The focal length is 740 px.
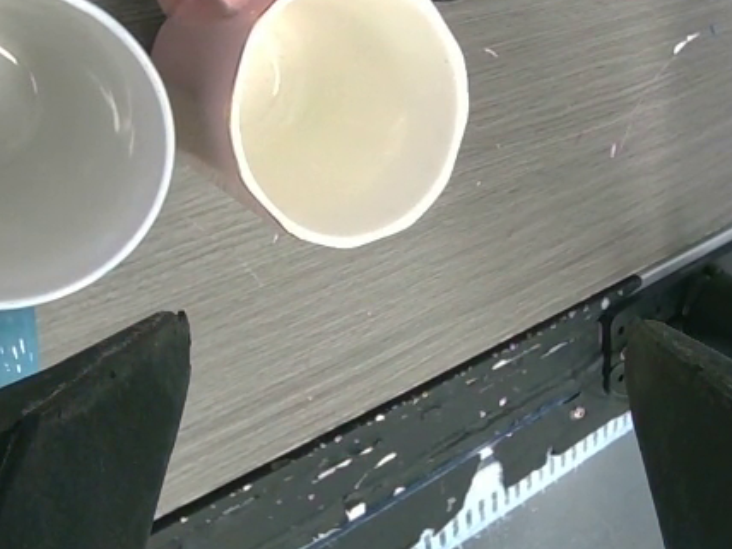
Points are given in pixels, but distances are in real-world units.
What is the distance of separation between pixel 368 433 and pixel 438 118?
0.227m

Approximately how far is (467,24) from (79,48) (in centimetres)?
21.8

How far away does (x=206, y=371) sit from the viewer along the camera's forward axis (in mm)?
352

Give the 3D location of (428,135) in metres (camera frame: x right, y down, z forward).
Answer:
(0.021, -0.047, 0.248)

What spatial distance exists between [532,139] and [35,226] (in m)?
0.284

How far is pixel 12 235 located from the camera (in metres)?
0.211

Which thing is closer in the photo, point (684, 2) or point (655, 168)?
point (684, 2)

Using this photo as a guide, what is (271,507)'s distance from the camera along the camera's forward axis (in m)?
0.399

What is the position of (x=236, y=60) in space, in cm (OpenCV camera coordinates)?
(-3.4, -5.7, 19.6)

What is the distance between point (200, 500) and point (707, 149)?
40.8cm

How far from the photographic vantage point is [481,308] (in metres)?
0.438

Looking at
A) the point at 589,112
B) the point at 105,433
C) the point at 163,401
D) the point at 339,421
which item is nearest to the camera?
the point at 105,433

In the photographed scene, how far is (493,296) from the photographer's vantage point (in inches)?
17.35

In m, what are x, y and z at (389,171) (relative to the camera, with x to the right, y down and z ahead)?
(0.008, -0.035, 0.252)

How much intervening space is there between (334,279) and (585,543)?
0.350m

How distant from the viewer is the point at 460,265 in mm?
418

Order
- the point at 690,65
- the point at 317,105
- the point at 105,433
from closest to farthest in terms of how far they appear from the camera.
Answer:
the point at 105,433
the point at 317,105
the point at 690,65

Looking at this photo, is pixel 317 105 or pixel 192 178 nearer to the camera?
pixel 317 105

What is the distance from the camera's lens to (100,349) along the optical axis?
0.120 m

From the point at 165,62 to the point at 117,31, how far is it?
2.59 inches

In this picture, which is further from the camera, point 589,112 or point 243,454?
point 589,112

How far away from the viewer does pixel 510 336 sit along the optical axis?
459mm

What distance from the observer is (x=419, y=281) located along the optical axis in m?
0.406
